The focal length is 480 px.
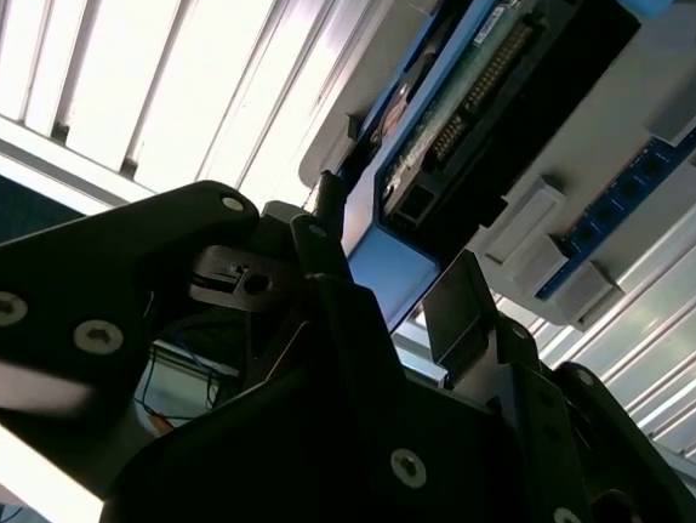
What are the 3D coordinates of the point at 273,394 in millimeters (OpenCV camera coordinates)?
(-12, 21, 75)

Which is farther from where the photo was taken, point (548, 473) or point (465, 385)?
point (465, 385)

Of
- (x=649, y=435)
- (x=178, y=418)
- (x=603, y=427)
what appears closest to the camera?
(x=603, y=427)

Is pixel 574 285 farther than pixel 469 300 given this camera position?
Yes

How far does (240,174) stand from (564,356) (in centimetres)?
25.6

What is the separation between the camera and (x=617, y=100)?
245mm

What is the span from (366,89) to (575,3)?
0.522 feet

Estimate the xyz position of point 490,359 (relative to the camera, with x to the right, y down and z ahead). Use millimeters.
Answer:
(32, 22, 108)

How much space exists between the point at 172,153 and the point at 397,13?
0.14 metres

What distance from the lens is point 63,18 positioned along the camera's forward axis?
241mm

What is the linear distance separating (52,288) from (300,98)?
0.21 m

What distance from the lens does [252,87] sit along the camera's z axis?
0.26m

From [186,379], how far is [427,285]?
1.29m

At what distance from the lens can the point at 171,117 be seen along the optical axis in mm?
266

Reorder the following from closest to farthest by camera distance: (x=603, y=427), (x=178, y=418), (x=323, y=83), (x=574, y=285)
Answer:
(x=603, y=427) → (x=323, y=83) → (x=574, y=285) → (x=178, y=418)

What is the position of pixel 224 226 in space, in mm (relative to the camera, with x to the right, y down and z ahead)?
(-26, -7, 101)

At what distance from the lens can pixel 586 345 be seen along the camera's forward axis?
0.34 meters

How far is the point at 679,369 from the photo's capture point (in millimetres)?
346

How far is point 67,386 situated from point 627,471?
0.10 meters

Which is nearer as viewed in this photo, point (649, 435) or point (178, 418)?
point (649, 435)

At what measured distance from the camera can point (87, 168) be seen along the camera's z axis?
28.1cm

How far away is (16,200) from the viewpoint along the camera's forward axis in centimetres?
120.0

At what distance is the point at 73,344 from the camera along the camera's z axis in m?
0.07
